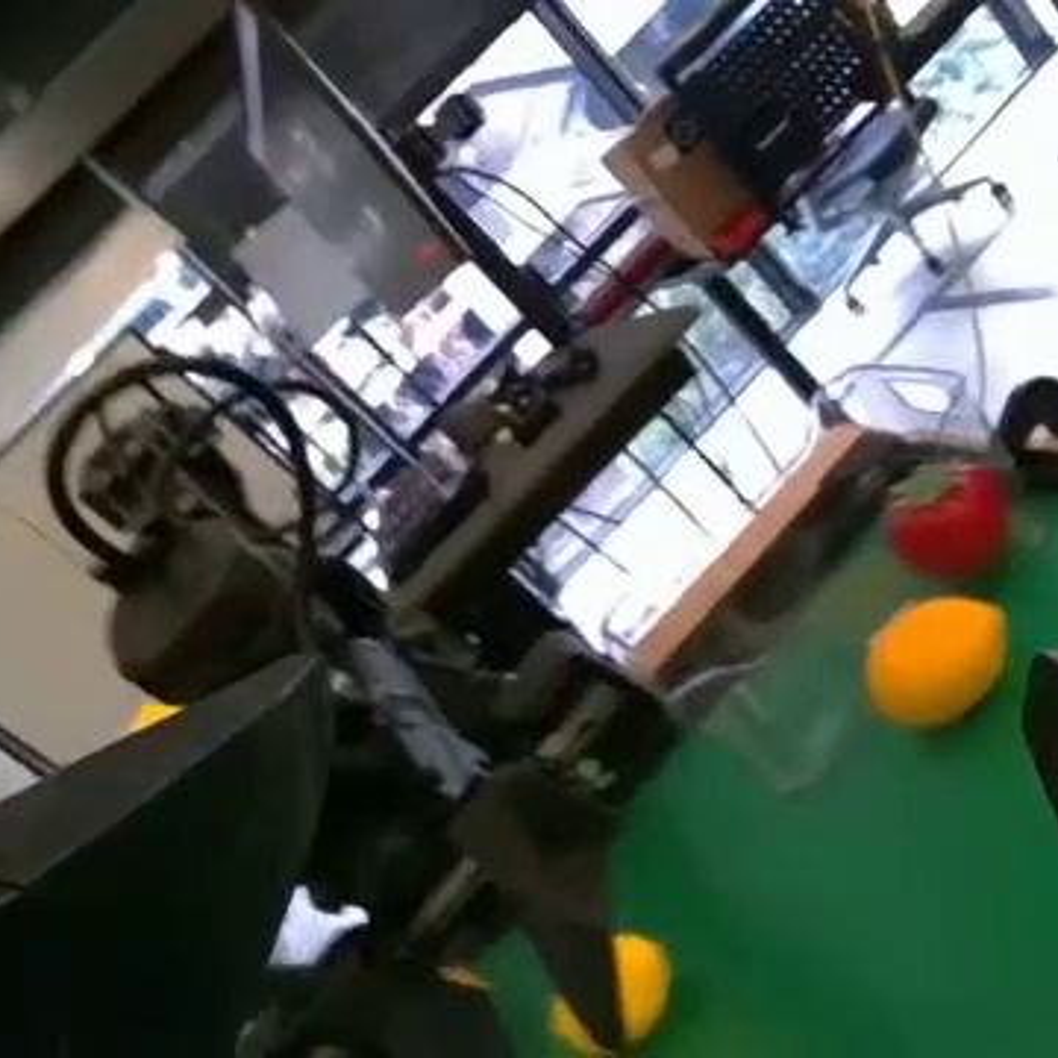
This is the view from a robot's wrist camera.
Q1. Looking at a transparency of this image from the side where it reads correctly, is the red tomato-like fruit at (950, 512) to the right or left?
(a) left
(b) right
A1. b

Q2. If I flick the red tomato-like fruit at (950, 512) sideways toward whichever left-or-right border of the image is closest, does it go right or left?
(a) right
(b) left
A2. a

